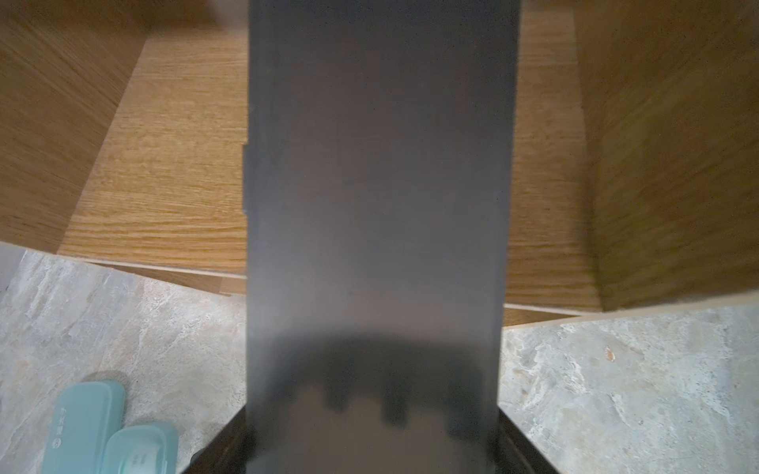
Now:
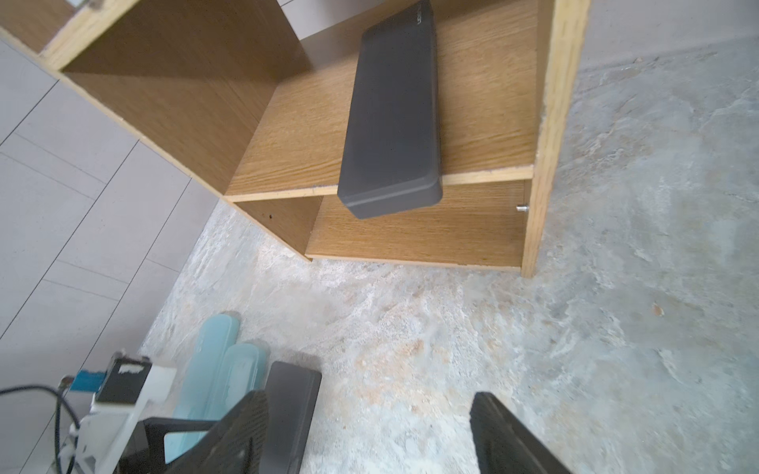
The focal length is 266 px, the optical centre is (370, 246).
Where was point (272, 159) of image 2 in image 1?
[155, 193]
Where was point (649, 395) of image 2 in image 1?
[605, 439]
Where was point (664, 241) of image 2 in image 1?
hidden
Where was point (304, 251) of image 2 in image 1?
[217, 288]
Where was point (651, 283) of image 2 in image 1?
[605, 327]
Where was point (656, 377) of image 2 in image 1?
[610, 421]
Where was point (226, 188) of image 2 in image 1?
[59, 240]
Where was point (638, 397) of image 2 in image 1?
[596, 442]
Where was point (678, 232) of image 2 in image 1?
hidden
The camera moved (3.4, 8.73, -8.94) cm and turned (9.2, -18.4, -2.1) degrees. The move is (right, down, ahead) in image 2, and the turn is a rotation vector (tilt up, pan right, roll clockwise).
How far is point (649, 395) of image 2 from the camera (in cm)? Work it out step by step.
Match in image 1: (605, 439)
Lens distortion: small, but non-square pixels can throw off triangulation
Estimated depth ≈ 22.3 cm
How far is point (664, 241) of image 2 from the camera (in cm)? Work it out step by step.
Match in image 1: hidden, so can't triangulate
Estimated depth ≈ 26.0 cm
